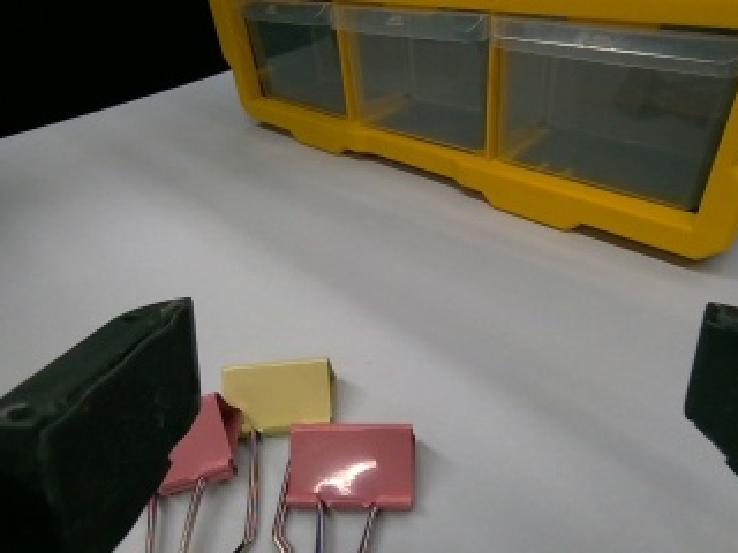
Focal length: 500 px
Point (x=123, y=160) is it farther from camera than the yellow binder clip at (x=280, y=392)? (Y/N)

Y

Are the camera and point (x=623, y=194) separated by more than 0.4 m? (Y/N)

N

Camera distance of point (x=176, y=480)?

17.2 cm

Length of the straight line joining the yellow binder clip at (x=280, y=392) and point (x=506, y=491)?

8.8 cm

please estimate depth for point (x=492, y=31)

25.2 cm

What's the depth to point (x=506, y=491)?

16.2 cm

